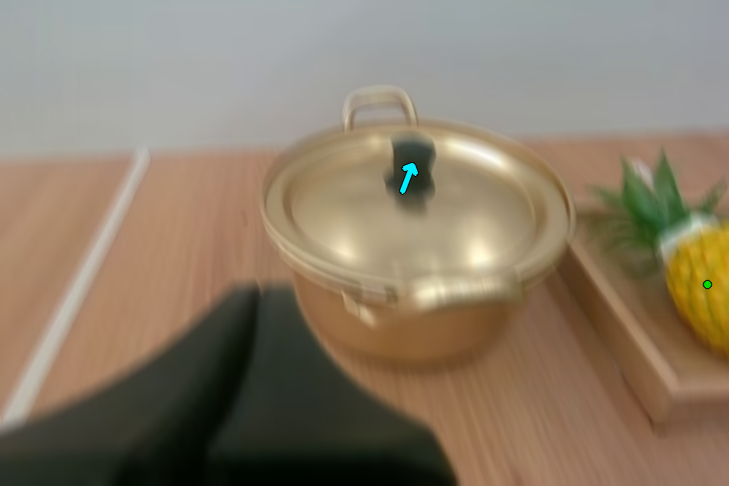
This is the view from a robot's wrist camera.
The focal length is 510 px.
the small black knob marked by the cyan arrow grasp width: 2.1 centimetres
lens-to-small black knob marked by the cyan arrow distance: 26.8 centimetres
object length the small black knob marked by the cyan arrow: 3.2 centimetres
